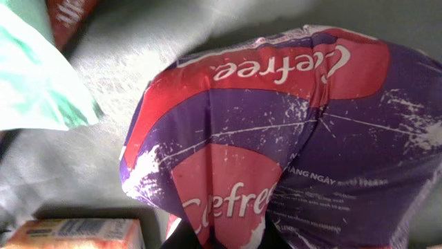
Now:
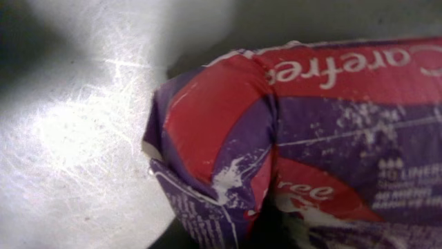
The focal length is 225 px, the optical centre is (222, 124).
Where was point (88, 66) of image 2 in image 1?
[196, 12]
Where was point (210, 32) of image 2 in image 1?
out of view
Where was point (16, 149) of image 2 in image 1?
[121, 75]
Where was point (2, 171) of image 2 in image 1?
[106, 91]
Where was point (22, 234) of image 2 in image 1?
[104, 151]
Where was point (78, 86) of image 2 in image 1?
[184, 28]
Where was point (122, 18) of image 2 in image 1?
out of view
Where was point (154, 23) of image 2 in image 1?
out of view
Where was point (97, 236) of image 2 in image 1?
hidden
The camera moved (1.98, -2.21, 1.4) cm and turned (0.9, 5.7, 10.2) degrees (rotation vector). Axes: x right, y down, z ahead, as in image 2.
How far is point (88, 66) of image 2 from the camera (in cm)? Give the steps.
Match in image 1: (196, 12)
Lens distortion: small
With the camera's turn undone = (196, 12) rotated by (-0.9, -5.7, -10.2) degrees = (154, 23)
Disparity in x = 154 - 88 = 66 px
Pixels from centre = 154 - 222 = -68 px
Depth = (focal length · move right - pixels from centre · move ahead) / disparity = (225 · 1.98 - (-68) · 1.4) / 66 = (445.5 - (-95.2)) / 66 = 540.7 / 66 = 8.2 cm
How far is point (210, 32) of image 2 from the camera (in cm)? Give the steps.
Match in image 1: out of view, so can't triangulate
Depth ≈ 8.3 cm
